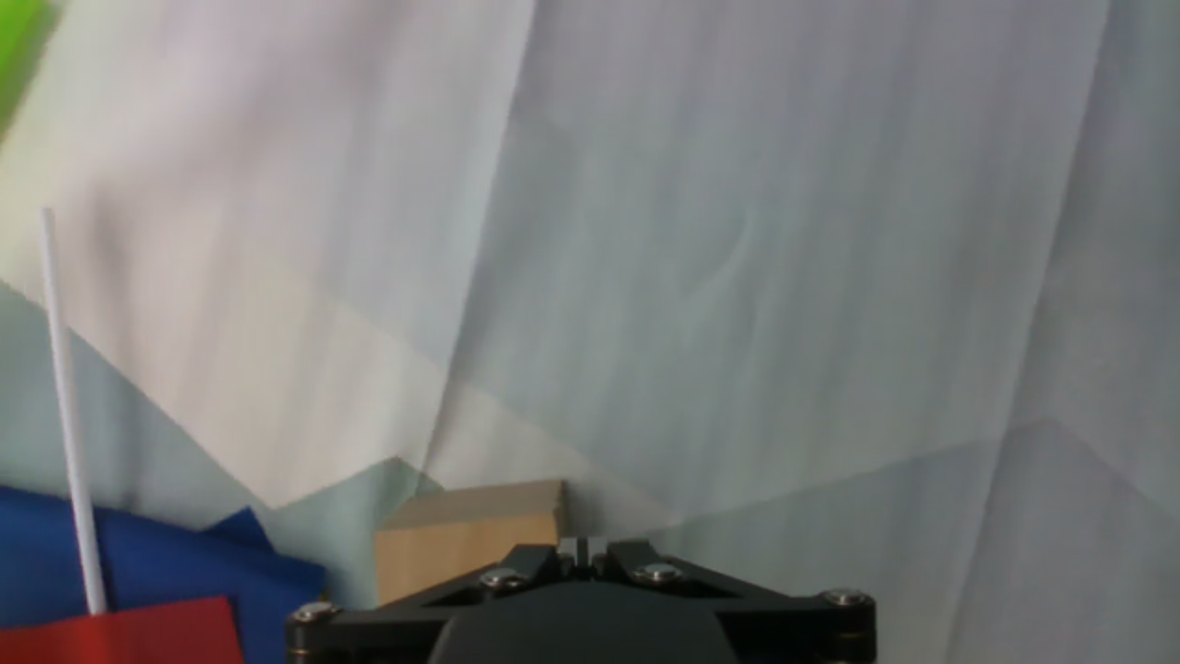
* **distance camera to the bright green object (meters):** 0.313
